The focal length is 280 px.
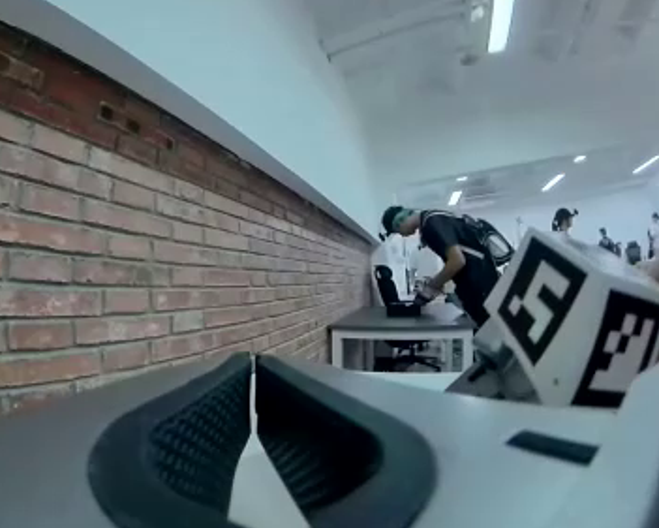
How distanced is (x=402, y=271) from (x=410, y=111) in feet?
6.554

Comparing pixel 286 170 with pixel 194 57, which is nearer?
pixel 194 57

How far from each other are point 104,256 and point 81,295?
0.092m

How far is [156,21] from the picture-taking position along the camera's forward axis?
1.310ft

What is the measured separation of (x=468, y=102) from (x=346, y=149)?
7.297 feet

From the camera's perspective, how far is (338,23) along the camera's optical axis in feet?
6.591

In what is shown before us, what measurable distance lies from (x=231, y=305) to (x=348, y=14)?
2.544m

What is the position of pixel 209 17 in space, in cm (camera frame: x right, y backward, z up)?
(-30.8, -57.8, 71.1)

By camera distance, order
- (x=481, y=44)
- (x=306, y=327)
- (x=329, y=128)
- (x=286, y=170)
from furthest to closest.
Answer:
(x=481, y=44) → (x=329, y=128) → (x=306, y=327) → (x=286, y=170)

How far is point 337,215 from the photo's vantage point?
73.09 inches

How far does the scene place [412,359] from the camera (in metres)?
3.298

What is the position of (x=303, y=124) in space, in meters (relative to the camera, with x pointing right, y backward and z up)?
(-0.101, -1.232, 0.649)

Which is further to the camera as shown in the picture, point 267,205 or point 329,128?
point 329,128

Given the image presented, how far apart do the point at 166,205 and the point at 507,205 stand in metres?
4.931

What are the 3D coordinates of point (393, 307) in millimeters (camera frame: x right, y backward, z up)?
(450, -2069, -304)

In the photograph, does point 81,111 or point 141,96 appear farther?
point 141,96

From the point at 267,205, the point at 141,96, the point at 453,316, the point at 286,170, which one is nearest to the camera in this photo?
the point at 141,96

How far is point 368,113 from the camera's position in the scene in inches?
136.18

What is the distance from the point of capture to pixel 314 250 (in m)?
1.630

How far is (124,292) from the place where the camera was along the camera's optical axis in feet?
1.617

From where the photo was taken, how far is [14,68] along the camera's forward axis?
21.9cm

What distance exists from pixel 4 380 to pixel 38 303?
143 millimetres

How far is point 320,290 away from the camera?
5.517 ft
